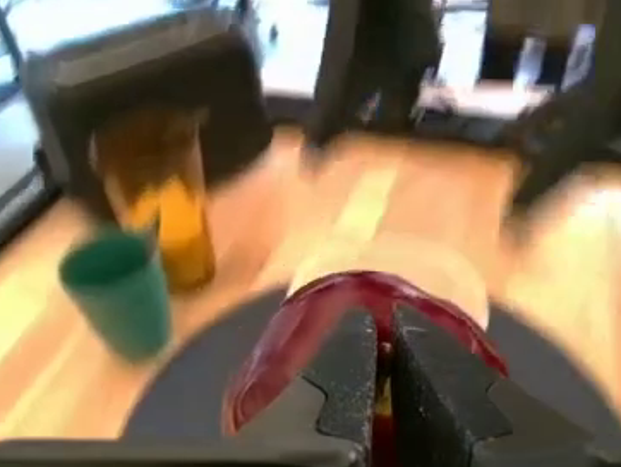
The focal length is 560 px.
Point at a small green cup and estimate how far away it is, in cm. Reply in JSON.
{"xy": [108, 272], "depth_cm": 46.8}
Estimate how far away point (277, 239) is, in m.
0.607
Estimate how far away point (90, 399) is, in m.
0.464
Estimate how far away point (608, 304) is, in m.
0.519
